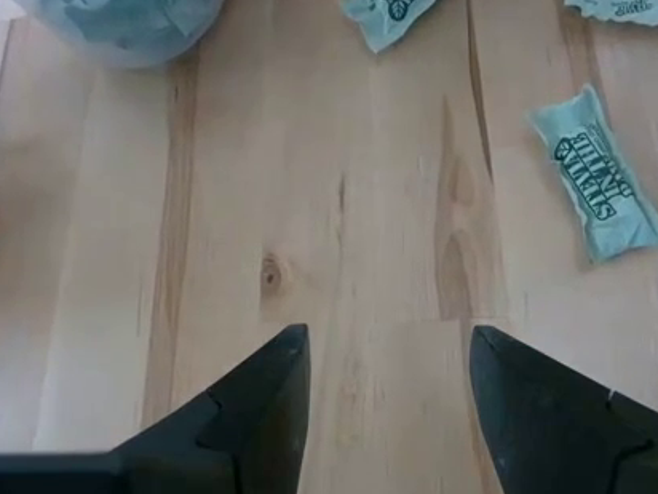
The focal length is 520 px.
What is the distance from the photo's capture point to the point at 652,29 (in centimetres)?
19.1

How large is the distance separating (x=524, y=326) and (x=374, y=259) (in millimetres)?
56

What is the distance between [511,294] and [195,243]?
0.395 feet

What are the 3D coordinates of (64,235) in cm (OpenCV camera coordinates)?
(-11.2, -0.5, 22.2)

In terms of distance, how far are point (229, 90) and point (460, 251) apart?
12.3 centimetres

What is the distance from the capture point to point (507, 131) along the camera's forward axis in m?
0.191

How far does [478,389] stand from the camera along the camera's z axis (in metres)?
0.100

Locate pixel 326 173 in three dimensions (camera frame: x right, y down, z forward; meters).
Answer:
(-0.001, -0.029, 0.203)

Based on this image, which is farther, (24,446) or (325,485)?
(24,446)

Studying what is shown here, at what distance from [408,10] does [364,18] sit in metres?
0.018

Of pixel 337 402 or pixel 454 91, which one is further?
pixel 454 91

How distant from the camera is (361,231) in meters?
0.192

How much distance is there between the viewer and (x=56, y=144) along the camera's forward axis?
9.46 inches

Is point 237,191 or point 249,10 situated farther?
point 249,10

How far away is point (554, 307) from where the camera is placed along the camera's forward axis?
0.166 m

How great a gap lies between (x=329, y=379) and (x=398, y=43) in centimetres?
13.8

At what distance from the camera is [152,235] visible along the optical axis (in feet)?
0.695

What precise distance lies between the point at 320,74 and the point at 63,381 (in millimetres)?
160

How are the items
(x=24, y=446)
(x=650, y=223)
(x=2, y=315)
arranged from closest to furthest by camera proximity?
(x=650, y=223) < (x=24, y=446) < (x=2, y=315)

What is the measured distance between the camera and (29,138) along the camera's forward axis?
0.806ft

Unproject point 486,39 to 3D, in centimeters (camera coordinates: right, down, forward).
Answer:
(6.3, -8.3, 20.7)

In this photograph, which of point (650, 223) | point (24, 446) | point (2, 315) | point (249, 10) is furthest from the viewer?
point (249, 10)

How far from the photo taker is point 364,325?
0.179 meters
